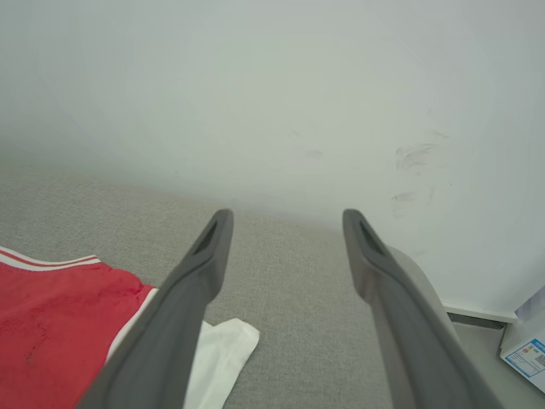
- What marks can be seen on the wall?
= Faint grey smudges or scuffs.
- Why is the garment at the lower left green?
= It isn't green; it's red with white trim.
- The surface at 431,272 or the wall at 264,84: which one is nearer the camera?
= wall at 264,84
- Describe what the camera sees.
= Two dark grey gripper fingers reach over a grey fabric surface that looks like part of a sofa or bed, set against a pale wall. A red garment with white trim lies at the lower left, with a piece of white cloth beside it. At the right edge, part of a white box with a blue and white label is visible near the floor.
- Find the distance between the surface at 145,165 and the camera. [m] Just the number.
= 0.579
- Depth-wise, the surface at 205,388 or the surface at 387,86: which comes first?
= surface at 205,388
